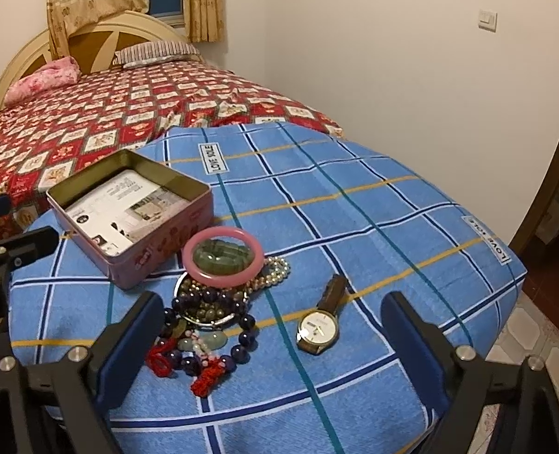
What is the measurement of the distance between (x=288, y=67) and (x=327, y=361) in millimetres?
2318

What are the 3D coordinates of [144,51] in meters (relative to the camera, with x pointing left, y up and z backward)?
(0.955, 1.252, -1.579)

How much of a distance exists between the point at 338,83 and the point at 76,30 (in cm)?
201.2

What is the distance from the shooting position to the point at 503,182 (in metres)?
0.927

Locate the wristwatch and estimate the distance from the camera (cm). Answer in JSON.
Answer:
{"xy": [320, 323], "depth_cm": 23.2}

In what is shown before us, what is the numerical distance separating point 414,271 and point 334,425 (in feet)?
0.599

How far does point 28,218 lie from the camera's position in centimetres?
43.3

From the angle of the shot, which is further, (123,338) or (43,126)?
(43,126)

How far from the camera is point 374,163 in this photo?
45.9 cm

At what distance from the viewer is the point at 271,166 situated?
17.77 inches

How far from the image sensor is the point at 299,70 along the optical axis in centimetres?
193.1

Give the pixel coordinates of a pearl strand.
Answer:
(275, 268)

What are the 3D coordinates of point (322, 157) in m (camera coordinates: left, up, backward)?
(-0.073, 0.117, -0.467)

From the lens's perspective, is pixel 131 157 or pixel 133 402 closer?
pixel 133 402

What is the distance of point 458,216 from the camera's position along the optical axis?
349mm

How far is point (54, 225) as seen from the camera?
0.303 m

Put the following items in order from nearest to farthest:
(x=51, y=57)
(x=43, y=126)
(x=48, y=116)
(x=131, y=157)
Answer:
1. (x=131, y=157)
2. (x=43, y=126)
3. (x=48, y=116)
4. (x=51, y=57)

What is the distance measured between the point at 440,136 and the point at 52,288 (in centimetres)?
145.7

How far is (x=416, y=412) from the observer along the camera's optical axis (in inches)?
6.36
